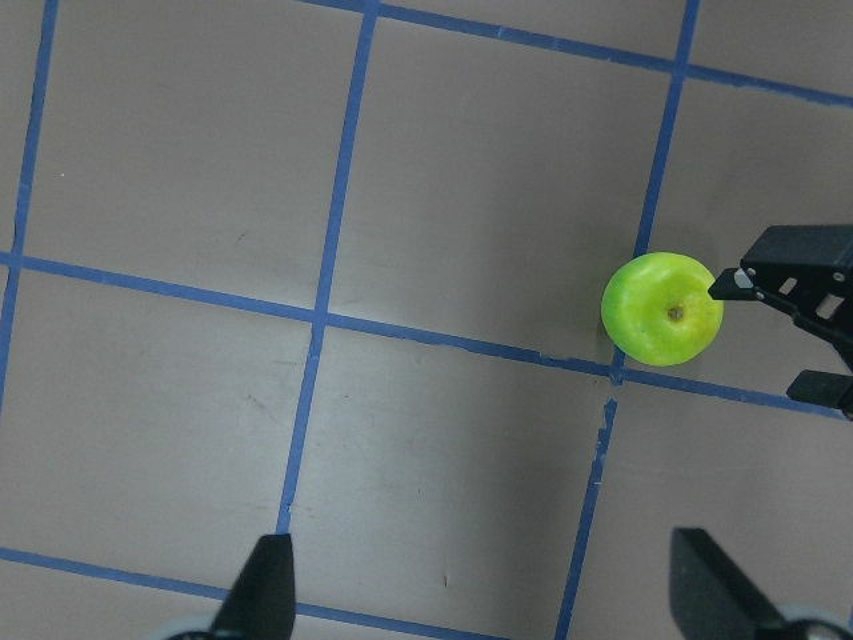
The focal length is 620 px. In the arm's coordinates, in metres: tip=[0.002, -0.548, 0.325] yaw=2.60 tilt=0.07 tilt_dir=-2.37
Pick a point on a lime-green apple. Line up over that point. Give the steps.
Lime-green apple: pixel (661, 316)
Going straight down, the gripper lands at: (441, 377)
Gap right in the picture ≈ 0.149 m
Gap up in the picture ≈ 0.048 m
Picture right, in the arm's axes = (cos(yaw), sin(yaw)) = (cos(2.60), sin(2.60)) = (-0.857, 0.516)
Picture up, in the arm's axes = (-sin(yaw), cos(yaw)) = (-0.516, -0.857)
Move = gap right × picture right + gap up × picture up = 0.149 × (-0.857, 0.516) + 0.048 × (-0.516, -0.857) = (-0.152, 0.036) m
Goal = tip + move = (0.002, -0.548) + (-0.152, 0.036) = (-0.150, -0.512) m
Distance to move = √((-0.152)² + 0.036²) = 0.156 m
Lined up before moving (within 0.02 m)? 0.156 ≥ 0.02, so no
